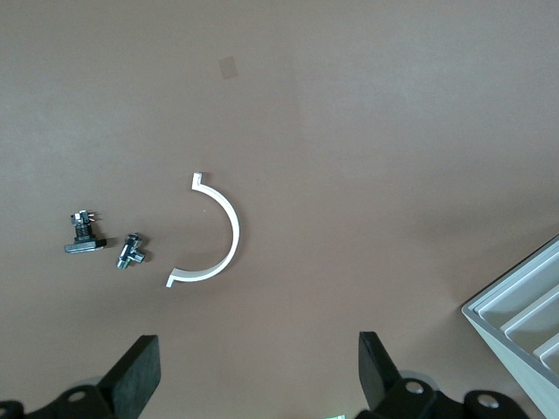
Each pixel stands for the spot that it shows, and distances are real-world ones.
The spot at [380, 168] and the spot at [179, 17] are 0.379 meters apart.
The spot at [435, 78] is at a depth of 0.519 meters.
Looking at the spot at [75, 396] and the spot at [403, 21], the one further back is the spot at [403, 21].
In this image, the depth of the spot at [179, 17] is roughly 0.490 meters.
